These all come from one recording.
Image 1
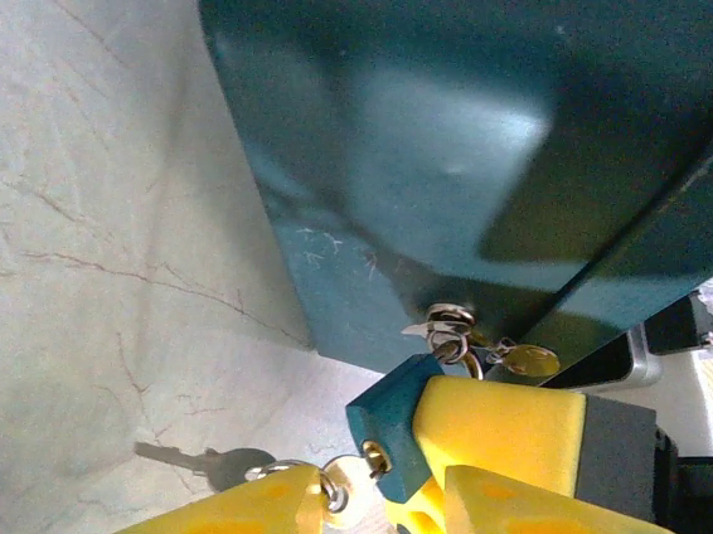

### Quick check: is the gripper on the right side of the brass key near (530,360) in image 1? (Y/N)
N

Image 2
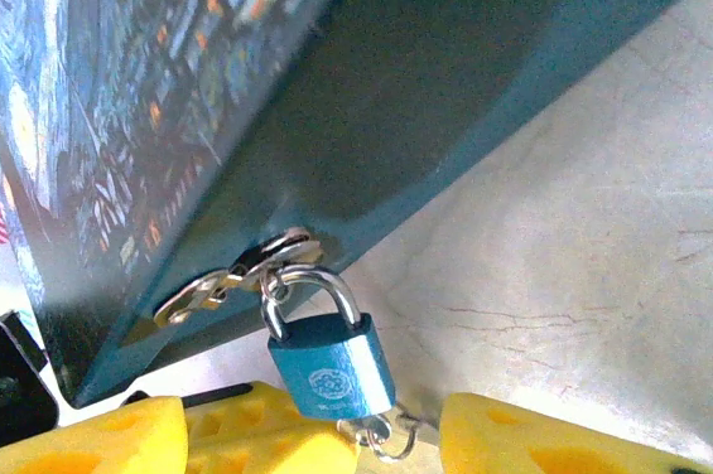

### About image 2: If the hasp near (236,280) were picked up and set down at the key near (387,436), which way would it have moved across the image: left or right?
right

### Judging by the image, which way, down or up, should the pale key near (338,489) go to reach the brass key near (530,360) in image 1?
up

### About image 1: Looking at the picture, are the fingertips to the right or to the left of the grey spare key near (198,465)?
right

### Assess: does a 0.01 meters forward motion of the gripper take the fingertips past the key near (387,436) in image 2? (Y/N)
N

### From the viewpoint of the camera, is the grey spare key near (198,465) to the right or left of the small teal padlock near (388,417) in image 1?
left

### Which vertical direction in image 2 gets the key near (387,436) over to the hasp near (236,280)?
up

